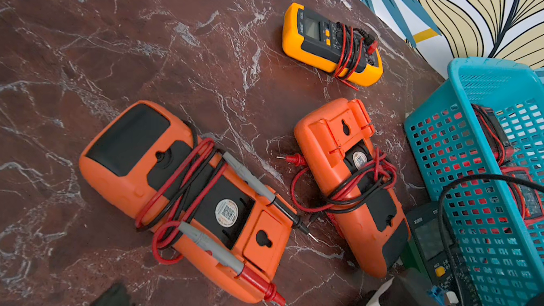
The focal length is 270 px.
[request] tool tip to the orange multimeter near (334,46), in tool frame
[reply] Right 9 centimeters / up 3 centimeters / forward 29 centimeters.
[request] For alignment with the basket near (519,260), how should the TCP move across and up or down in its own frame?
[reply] Right 27 centimeters / down 15 centimeters.
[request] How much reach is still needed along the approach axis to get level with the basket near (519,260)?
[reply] 14 centimeters.
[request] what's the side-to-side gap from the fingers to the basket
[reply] Right 27 centimeters.
